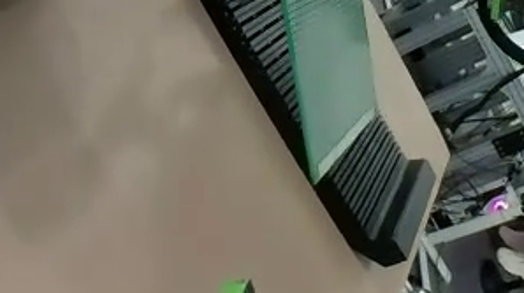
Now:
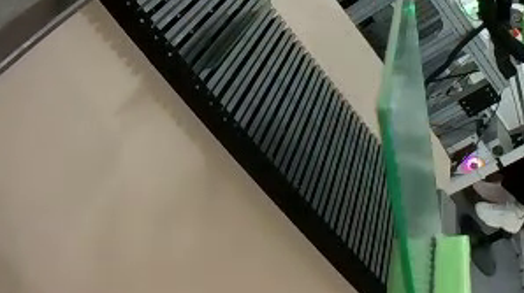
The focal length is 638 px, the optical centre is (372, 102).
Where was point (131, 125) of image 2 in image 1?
[167, 24]
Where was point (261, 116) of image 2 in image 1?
[273, 50]
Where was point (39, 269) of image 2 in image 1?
[75, 88]
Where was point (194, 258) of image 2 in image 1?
[193, 129]
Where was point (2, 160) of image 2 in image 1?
[68, 12]
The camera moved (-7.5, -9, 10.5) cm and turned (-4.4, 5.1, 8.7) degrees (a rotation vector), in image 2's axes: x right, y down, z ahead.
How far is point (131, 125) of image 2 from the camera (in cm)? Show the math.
In image 1: (167, 24)
Lens distortion: too large to triangulate
Depth ~ 39.6 cm
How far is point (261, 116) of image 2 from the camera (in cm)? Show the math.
In image 1: (273, 50)
Lens distortion: small
Corrected for the turn = (273, 50) rotated by (4.4, -5.1, -8.7) degrees = (202, 19)
Shift in y = 19 - 116 = -97 px
Pixels from centre = 19 - 102 = -83 px
Depth = (focal length * move down - pixels from centre * move ahead) / shift = (638 * (-9) - (-83) * 10.5) / (-97) = (-5742 - (-871.5)) / (-97) = -4870.5 / (-97) = 50.2 cm
